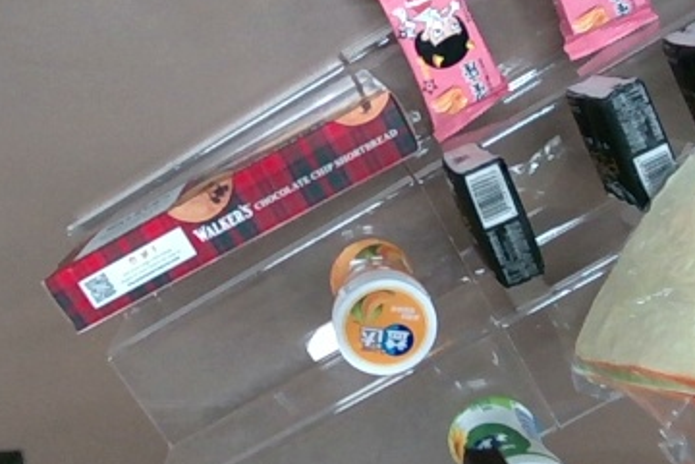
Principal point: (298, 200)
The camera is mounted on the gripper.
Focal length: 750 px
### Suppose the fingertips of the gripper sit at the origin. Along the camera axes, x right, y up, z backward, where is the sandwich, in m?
(0.188, 0.013, -0.178)

